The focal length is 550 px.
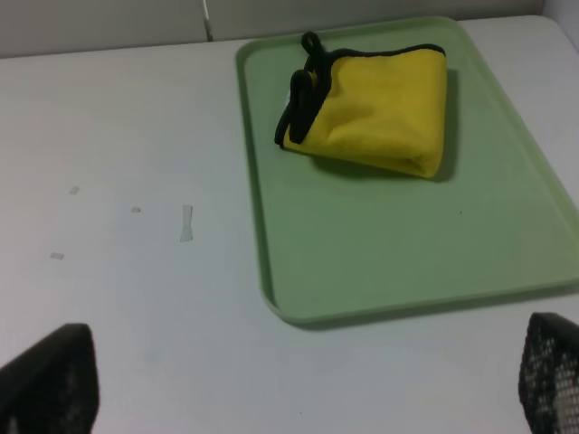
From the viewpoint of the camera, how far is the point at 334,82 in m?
0.55

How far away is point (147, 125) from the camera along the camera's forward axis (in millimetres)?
581

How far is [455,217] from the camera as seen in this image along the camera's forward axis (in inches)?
18.98

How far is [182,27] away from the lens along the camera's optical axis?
649 millimetres

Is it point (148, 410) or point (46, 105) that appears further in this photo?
point (46, 105)

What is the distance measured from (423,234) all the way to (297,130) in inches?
5.86

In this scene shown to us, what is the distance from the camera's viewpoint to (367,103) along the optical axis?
0.53 m

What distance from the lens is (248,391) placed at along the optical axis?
0.39m

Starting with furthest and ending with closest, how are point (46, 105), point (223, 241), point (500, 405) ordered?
point (46, 105) → point (223, 241) → point (500, 405)

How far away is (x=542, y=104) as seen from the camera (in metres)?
0.58

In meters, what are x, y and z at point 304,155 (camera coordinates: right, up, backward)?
(0.012, 0.061, -0.540)

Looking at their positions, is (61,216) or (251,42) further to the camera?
(251,42)

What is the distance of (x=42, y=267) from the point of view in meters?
0.47

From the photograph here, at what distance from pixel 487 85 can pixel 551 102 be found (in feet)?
0.22

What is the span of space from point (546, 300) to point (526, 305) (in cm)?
1.7

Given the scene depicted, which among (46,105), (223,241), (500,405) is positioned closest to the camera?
(500,405)

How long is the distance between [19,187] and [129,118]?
0.427 ft

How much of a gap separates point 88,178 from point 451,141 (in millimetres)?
354

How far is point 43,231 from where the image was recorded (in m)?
0.49

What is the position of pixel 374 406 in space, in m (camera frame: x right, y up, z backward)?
(0.056, -0.129, -0.380)

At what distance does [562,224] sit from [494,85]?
7.50 inches

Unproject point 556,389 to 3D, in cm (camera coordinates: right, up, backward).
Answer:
(4.8, -3.1, -10.1)
